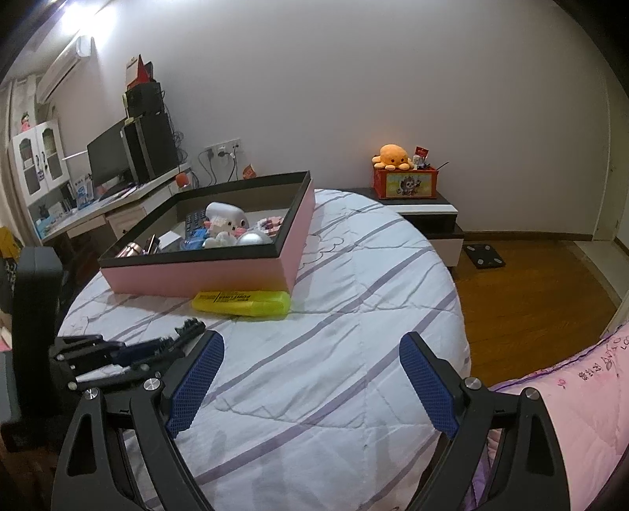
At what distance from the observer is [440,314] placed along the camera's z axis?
17.6 cm

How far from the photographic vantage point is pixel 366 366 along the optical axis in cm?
15.0

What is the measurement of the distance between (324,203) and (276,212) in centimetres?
7.9

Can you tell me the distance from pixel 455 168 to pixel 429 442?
5.019ft

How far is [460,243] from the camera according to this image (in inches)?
41.57

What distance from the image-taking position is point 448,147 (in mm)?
1117

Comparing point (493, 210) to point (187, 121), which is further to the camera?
point (493, 210)

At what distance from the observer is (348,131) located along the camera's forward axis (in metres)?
1.140

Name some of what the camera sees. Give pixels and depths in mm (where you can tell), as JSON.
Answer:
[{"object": "pink quilt", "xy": [581, 412]}, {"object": "monitor", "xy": [110, 161]}, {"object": "orange plush", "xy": [393, 156], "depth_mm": 1024}]

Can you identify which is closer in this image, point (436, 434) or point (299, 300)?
point (436, 434)

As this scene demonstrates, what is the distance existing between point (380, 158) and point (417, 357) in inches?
47.16

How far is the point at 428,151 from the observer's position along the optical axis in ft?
3.784

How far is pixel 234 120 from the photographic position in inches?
44.18

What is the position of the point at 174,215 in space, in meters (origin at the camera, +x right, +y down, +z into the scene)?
(-0.263, -0.105, 0.414)

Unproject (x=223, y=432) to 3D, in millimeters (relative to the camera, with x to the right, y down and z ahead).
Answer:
(-54, 102, 120)

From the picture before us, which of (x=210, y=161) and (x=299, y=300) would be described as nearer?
(x=299, y=300)

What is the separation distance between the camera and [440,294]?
19.5 centimetres

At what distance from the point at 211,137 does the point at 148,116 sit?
41.6cm
